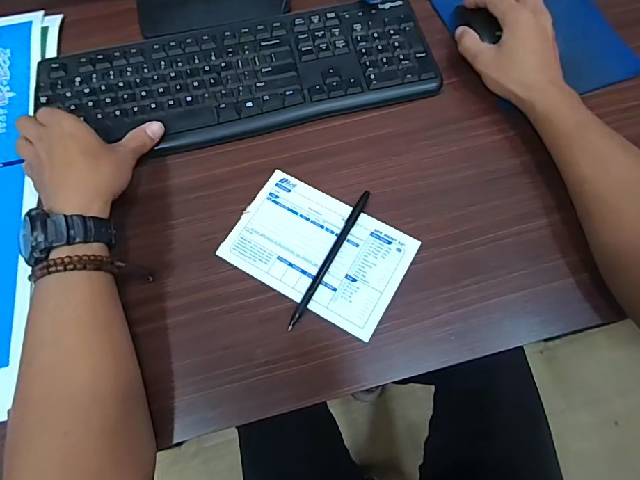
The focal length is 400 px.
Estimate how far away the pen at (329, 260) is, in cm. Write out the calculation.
Edges: (369, 191), (288, 331)
Physical span across the view ≈ 15.1 cm
Span in pixels = √((369 - 288)² + (331 - 191)²) = 162 px
Distance = focal length × physical span / span in pixels = 400 × 15.1 / 162 = 37.3 cm
